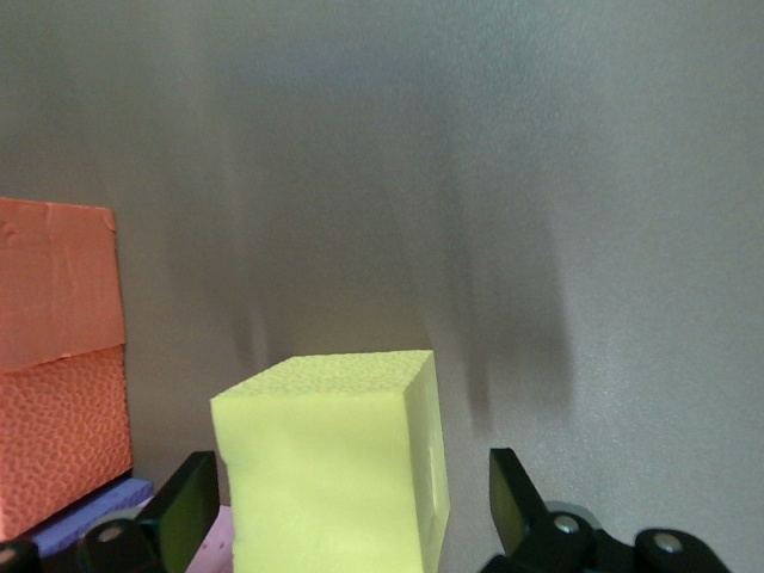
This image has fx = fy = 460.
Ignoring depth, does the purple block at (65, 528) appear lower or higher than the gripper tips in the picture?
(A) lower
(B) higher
A
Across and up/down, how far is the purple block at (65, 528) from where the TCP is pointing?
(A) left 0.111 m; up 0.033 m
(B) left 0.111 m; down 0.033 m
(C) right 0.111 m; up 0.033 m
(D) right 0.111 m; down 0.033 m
B
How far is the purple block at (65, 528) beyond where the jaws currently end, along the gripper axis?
0.008 m.
